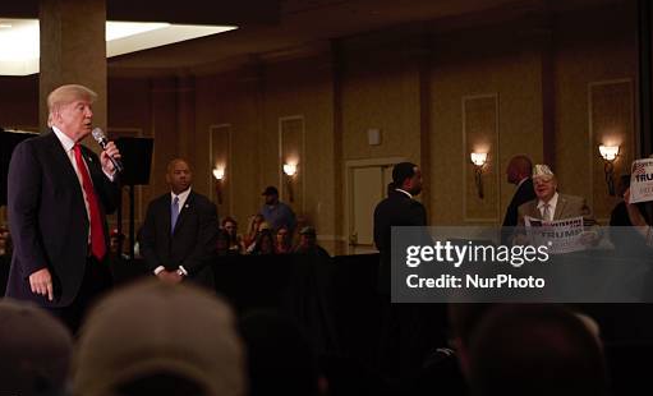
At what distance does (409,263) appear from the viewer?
8.51 m

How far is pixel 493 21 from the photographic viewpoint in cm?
1586

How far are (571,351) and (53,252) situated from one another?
385cm

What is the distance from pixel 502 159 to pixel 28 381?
14.3 m

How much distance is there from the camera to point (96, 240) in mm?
5134

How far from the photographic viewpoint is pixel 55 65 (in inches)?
382

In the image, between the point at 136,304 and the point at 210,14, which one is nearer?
the point at 136,304

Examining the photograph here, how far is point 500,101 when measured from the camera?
15.8 metres

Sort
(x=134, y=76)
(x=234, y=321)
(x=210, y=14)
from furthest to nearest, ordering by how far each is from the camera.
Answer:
(x=134, y=76) > (x=210, y=14) > (x=234, y=321)

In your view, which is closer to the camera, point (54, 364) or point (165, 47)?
point (54, 364)

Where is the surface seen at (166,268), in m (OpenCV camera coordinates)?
(-1.03, 0.46, 8.24)

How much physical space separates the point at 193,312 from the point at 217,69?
20.4 meters

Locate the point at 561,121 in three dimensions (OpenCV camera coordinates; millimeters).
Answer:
(2751, -890, 14981)

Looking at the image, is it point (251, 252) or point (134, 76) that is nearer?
point (251, 252)

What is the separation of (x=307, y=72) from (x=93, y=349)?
59.7ft

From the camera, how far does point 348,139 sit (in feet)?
60.9

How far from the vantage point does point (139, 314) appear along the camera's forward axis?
1.13m

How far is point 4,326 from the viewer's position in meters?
1.63

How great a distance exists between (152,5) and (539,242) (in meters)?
6.36

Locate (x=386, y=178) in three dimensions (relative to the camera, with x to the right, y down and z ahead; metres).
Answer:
(0.83, -0.27, 17.67)

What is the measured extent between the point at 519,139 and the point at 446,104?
1.56 m

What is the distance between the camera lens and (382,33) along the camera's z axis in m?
17.5

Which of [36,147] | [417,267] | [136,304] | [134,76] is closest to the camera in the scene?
[136,304]
